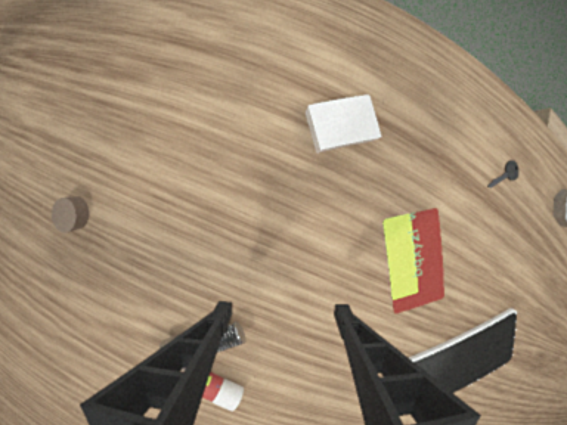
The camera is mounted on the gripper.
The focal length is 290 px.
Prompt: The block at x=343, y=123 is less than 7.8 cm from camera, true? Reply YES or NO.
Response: NO.

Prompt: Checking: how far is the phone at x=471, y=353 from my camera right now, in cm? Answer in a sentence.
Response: The range from the camera to the phone at x=471, y=353 is 23.1 cm.

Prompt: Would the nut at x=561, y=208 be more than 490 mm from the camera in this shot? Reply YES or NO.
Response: NO.

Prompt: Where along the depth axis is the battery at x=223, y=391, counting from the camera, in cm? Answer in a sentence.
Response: Relative to the camera, the battery at x=223, y=391 sits at a depth of 20.9 cm.

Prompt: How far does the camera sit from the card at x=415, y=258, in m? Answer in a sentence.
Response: Looking through the camera, the card at x=415, y=258 is about 0.226 m away.

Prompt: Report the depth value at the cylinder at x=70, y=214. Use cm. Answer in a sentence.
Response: From the lens, the cylinder at x=70, y=214 is about 19.3 cm away.

